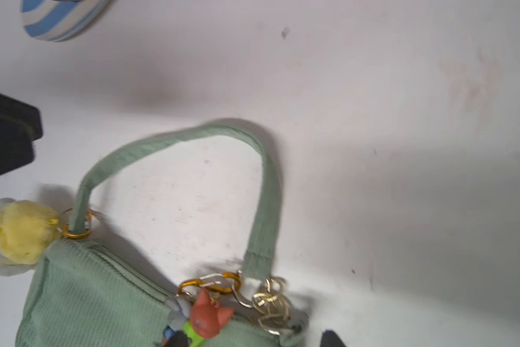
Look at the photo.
The yellow plush decoration has a depth from the camera of 25.2 cm.
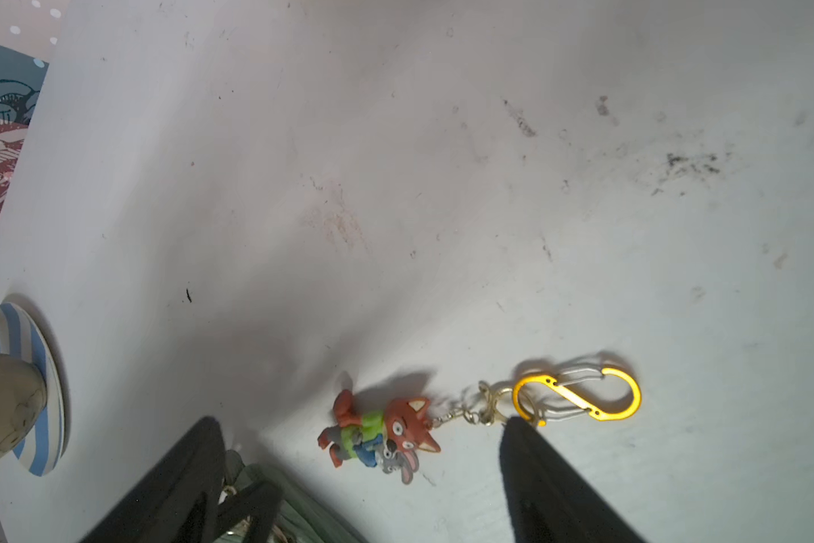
The yellow carabiner has a depth from the camera of 18.4 cm.
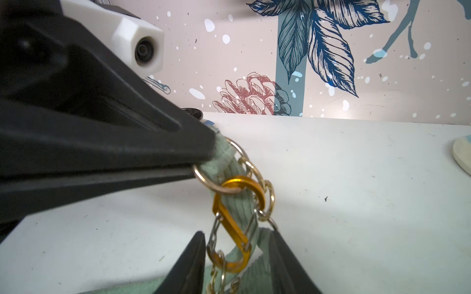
The orange carabiner has a depth from the camera of 7.8 cm.
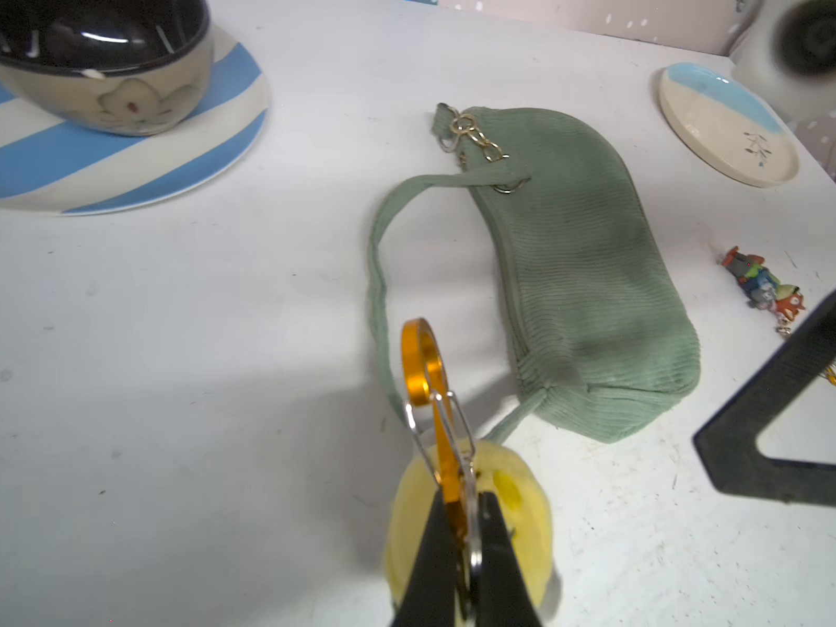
The small figurine keychain has a depth from the camera of 32.2 cm.
